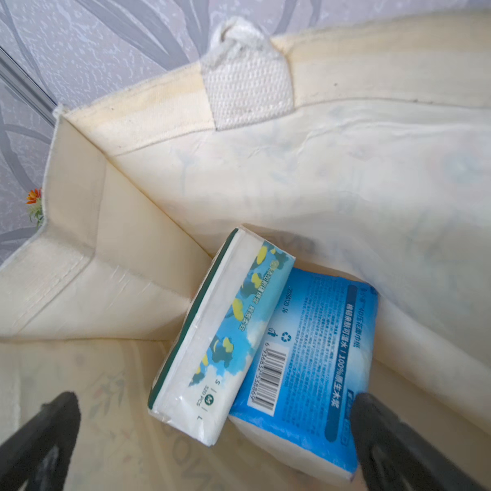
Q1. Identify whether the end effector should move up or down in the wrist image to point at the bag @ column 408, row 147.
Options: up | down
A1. up

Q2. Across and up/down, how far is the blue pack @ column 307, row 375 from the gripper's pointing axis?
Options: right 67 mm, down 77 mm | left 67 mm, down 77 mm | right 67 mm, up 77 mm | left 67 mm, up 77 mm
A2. right 67 mm, down 77 mm

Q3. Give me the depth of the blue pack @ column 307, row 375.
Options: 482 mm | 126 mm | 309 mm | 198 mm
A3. 198 mm

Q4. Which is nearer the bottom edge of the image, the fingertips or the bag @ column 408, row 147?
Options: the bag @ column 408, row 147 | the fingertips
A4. the fingertips

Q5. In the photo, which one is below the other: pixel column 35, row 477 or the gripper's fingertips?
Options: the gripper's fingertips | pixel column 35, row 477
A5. pixel column 35, row 477

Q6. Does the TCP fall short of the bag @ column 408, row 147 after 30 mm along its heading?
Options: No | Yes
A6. Yes

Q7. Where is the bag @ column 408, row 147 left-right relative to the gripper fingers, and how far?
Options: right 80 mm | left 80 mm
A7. right 80 mm

